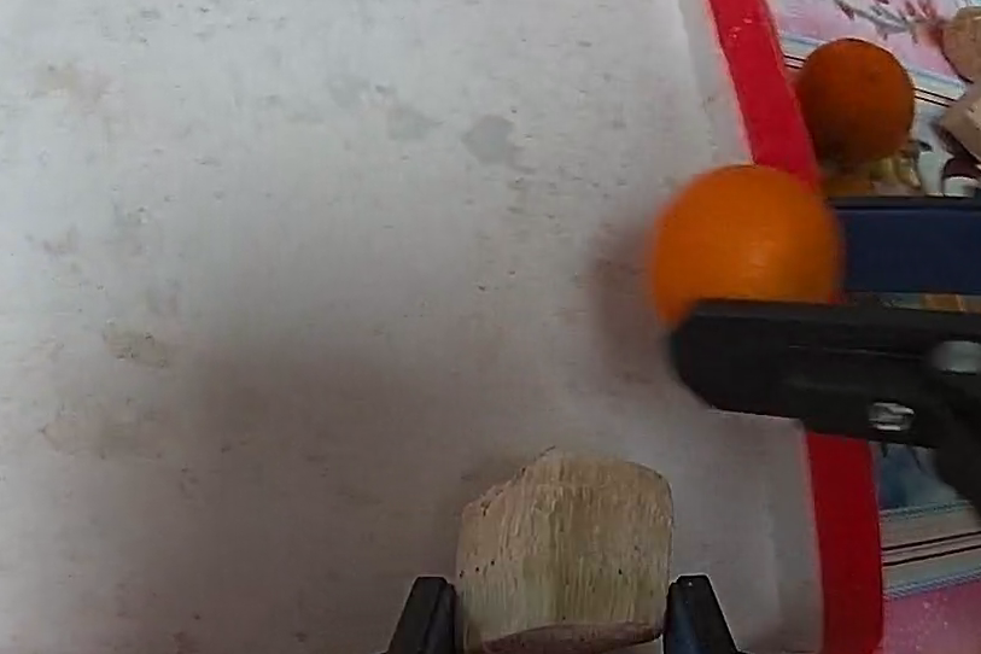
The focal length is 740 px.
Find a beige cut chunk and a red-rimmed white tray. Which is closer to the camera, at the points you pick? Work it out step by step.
Beige cut chunk: pixel (559, 553), depth ≈ 10.5 cm
Red-rimmed white tray: pixel (297, 68), depth ≈ 14.8 cm
Comparison: 10.5 < 14.8
Closer: beige cut chunk
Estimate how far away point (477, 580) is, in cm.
11.2
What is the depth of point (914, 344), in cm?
9.1
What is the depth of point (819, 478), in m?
0.151
